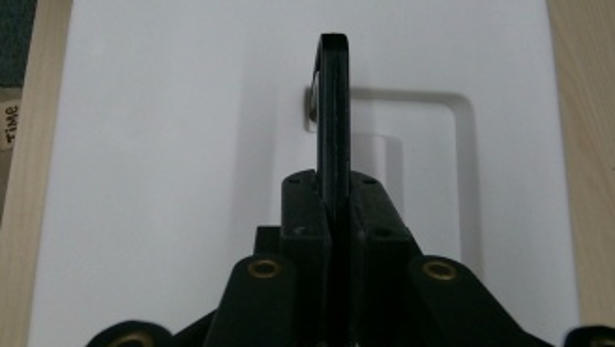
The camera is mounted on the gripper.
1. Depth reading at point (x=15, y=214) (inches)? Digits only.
11.5
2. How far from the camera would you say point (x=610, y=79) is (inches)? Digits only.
16.4
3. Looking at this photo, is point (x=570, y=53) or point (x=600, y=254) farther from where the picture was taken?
point (x=570, y=53)
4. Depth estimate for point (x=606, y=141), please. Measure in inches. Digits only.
15.5
